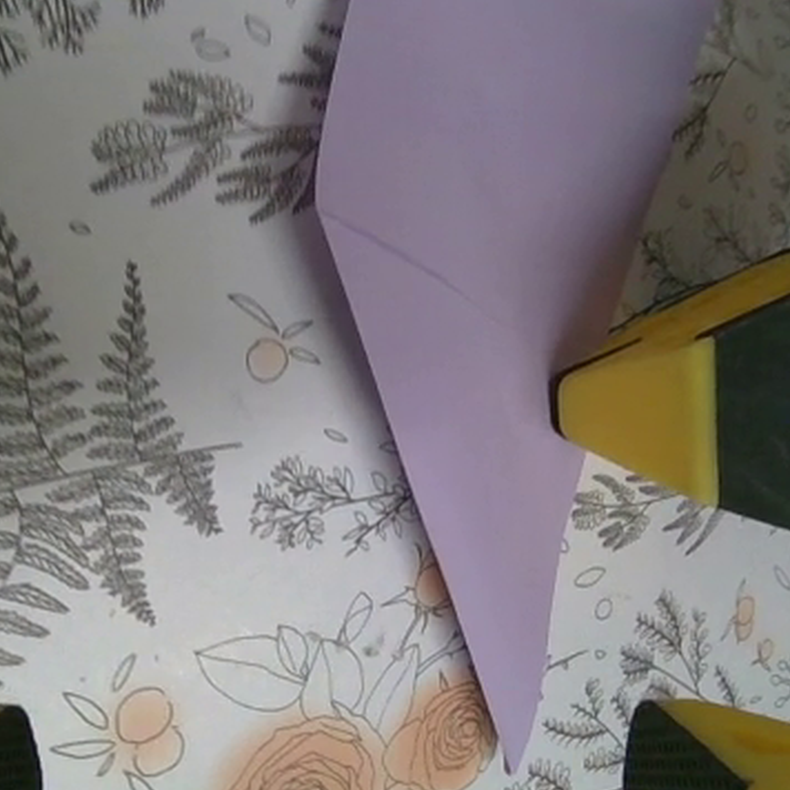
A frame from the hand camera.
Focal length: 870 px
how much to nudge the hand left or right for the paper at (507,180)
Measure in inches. 1.6 inches right.
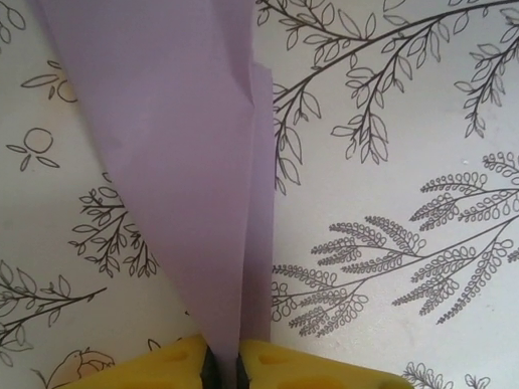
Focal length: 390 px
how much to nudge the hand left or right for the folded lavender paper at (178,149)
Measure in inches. 0.5 inches left.
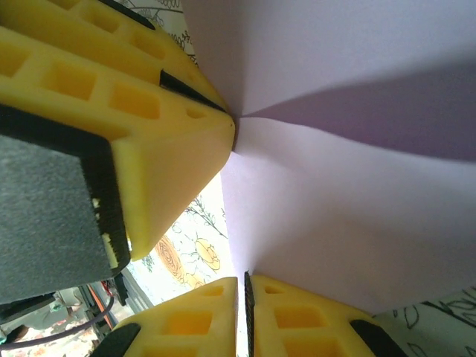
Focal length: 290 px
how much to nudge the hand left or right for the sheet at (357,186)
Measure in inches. 0.9 inches right.
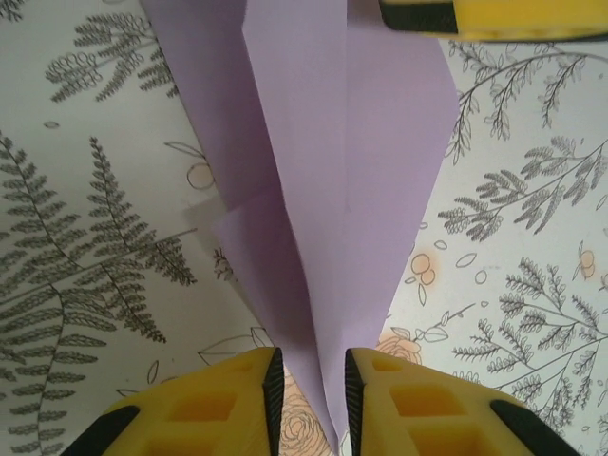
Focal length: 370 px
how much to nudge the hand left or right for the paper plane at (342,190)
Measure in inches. 0.4 inches right.
